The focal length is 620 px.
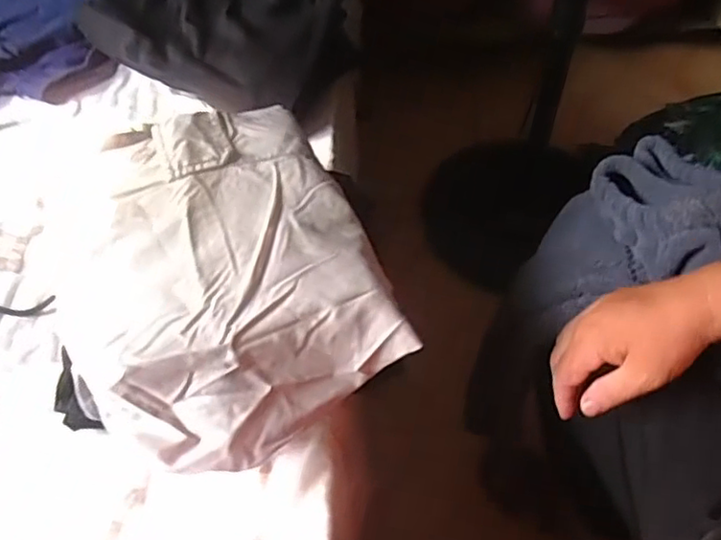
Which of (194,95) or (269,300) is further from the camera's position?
(194,95)

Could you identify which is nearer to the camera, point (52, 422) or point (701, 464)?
point (701, 464)

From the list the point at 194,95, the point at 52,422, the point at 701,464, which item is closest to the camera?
the point at 701,464

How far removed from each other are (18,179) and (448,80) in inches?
39.13

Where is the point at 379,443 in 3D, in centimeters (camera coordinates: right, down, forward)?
(2.9, 25.9, 91.7)

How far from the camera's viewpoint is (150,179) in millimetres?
503

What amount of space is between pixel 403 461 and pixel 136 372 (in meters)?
0.58

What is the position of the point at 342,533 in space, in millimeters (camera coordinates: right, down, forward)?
(-12, 194, 455)

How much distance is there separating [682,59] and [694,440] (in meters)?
1.34

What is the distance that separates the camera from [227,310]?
0.43 m

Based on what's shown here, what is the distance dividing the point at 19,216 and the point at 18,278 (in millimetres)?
68

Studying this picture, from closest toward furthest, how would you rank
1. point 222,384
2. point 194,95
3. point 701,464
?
point 222,384 < point 701,464 < point 194,95

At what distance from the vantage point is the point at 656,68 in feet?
4.98

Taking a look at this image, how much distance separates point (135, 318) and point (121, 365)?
3.4 cm

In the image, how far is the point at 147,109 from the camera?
0.74 metres

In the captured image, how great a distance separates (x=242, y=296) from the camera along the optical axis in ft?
1.42

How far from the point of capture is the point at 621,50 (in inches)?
58.45

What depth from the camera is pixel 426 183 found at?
1.22m

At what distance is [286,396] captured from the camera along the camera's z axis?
0.43 metres

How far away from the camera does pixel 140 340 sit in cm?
42.6

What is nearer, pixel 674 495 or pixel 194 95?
pixel 674 495

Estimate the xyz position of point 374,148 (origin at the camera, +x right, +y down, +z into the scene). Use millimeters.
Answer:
(30, -233, 1207)

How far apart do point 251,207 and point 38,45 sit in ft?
1.47
